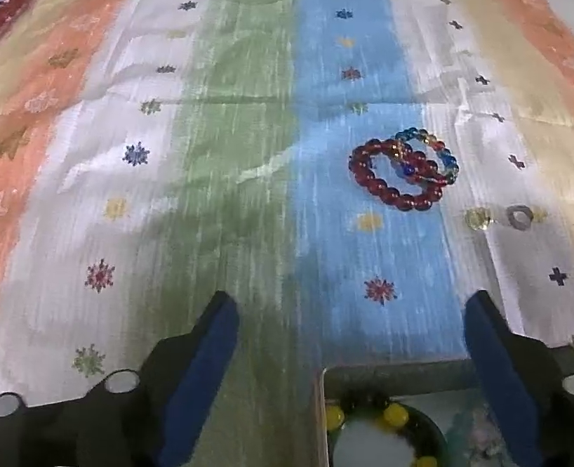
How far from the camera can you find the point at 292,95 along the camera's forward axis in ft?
1.274

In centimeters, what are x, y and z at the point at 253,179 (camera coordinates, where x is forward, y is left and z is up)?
(33.4, 2.6, 4.2)

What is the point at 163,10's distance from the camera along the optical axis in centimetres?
46.0

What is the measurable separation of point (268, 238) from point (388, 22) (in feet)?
1.072

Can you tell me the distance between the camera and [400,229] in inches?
12.32

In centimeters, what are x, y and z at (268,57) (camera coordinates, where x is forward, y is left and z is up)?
(41.8, 2.3, 18.0)

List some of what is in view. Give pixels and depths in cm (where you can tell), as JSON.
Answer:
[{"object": "grey box", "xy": [325, 461], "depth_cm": 16.6}, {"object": "black-and-yellow bead bracelet", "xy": [386, 461]}, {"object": "red bead bracelet", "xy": [390, 178]}]

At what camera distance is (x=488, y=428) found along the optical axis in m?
0.228

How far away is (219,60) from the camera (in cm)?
41.4

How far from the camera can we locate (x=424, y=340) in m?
0.265

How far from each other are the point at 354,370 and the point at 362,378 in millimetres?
14

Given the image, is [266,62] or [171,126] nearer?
[171,126]

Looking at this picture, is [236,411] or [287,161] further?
[287,161]

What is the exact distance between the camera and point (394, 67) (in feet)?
1.364

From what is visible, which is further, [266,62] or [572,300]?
[266,62]

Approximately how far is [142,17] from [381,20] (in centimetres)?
29.1

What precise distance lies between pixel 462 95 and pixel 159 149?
11.60 inches

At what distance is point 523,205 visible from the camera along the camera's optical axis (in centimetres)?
32.1
